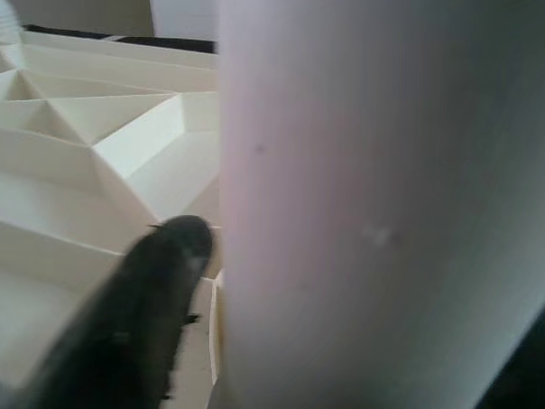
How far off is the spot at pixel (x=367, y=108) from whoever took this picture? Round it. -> Somewhere near 5 centimetres.
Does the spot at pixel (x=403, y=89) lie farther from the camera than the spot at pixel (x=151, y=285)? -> No.
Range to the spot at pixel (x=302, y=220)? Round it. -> Roughly 6 centimetres from the viewpoint.
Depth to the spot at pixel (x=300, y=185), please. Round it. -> It's roughly 6 centimetres from the lens.
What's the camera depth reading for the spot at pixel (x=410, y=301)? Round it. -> 6 centimetres from the camera.
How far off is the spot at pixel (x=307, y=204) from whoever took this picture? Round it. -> Around 6 centimetres.
